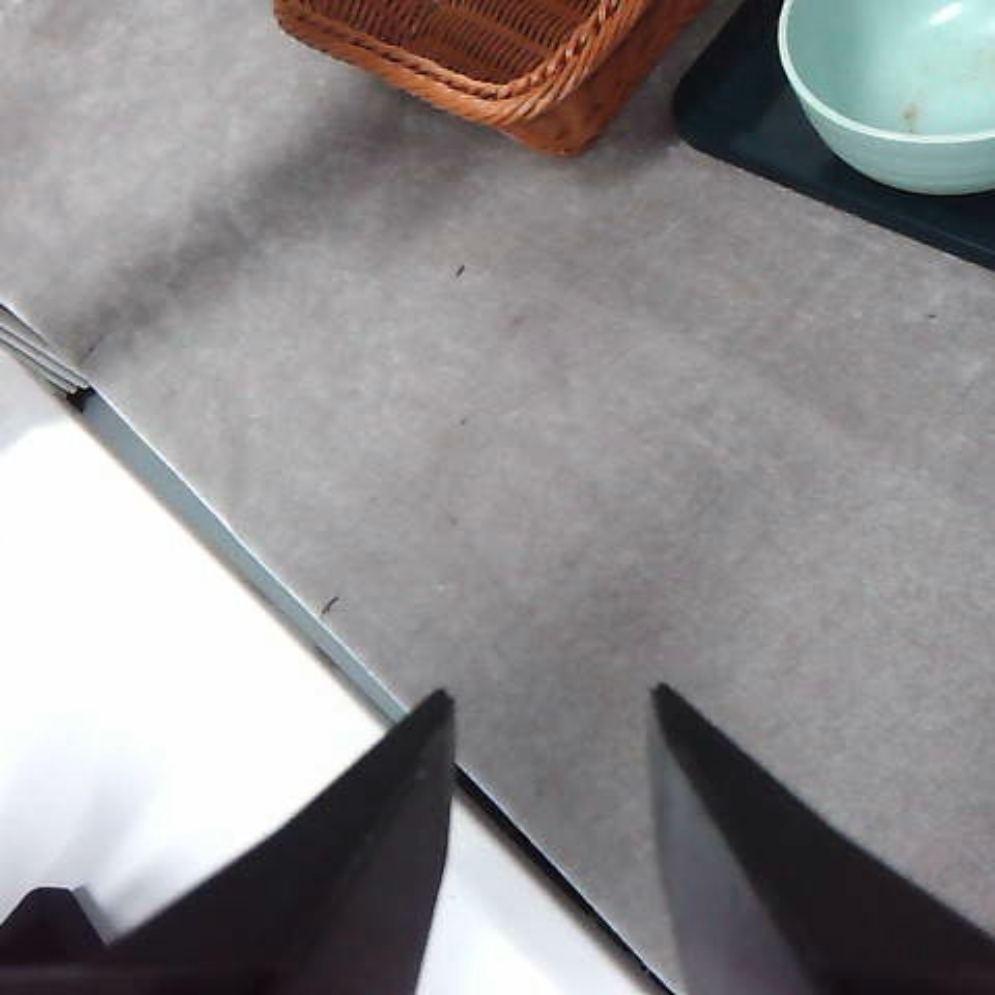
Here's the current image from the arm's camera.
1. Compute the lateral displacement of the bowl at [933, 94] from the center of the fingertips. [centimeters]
right: 14.7
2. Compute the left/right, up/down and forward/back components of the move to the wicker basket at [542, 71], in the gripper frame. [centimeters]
left: 0.2, up: 9.3, forward: 28.2
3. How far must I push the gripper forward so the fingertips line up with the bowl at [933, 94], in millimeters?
284
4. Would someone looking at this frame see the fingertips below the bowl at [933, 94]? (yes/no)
yes
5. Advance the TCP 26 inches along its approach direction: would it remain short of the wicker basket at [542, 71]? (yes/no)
no
